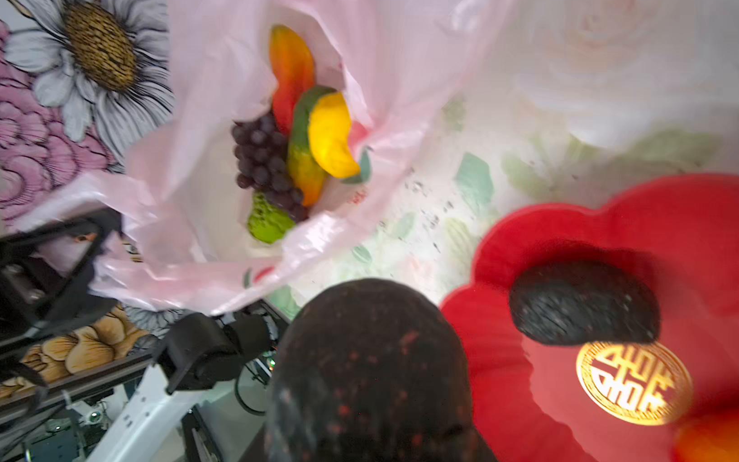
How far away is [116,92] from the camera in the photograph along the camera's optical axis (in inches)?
18.97

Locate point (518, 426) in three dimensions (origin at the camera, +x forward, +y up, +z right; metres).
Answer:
(0.248, -0.150, 0.123)

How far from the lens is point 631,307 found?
0.172 metres

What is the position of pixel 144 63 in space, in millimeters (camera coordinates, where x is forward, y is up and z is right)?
(494, 251, -362)

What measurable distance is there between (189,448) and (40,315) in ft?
2.043

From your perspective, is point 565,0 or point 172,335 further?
point 172,335

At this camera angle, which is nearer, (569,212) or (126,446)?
(569,212)

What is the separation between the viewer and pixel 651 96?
191 mm

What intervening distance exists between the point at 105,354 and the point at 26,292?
53.0 centimetres

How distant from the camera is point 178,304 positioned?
0.216 m

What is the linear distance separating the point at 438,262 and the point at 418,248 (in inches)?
0.91

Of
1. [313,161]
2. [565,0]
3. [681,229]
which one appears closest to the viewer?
[681,229]

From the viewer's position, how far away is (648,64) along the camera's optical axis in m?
0.190

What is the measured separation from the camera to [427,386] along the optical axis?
0.206ft

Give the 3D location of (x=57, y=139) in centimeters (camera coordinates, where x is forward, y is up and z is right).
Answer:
(45.1, 12.7, -46.2)

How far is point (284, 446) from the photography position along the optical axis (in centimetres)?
5.9

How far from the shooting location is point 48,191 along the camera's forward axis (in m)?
0.461

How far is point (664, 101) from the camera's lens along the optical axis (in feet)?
0.616

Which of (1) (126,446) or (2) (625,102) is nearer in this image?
(2) (625,102)

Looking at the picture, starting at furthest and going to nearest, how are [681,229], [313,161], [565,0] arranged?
[313,161] > [565,0] > [681,229]

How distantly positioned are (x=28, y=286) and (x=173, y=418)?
24.7 centimetres

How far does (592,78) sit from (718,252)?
0.396 feet

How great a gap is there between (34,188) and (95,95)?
156 mm
